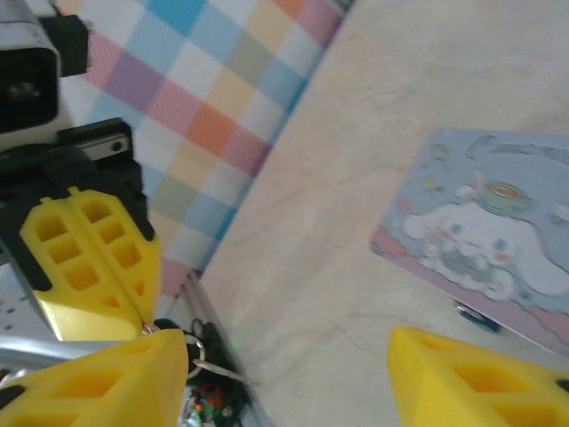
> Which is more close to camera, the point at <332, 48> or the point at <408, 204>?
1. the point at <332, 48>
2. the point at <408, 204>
2
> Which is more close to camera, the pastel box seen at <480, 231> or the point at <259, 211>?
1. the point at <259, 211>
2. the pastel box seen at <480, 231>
2
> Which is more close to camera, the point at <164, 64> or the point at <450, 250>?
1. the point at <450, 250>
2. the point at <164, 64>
1
